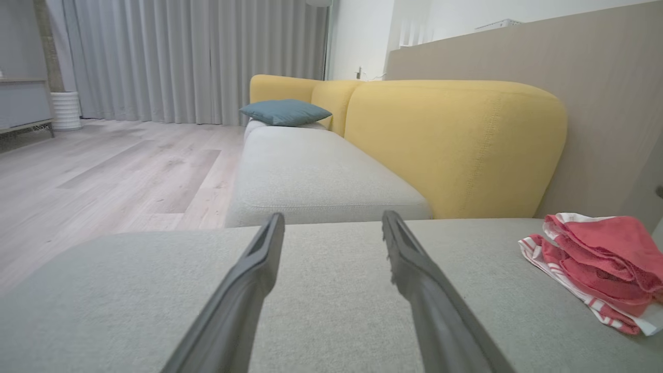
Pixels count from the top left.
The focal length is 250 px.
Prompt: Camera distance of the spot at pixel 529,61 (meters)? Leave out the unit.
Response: 0.801

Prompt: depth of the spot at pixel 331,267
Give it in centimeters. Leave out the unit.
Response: 34.3

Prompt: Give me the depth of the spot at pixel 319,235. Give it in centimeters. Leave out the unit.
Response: 42.8

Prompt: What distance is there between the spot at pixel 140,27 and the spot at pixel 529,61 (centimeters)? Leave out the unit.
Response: 380.7

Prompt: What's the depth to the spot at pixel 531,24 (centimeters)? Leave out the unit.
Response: 78.1

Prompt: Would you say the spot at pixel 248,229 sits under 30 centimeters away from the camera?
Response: no

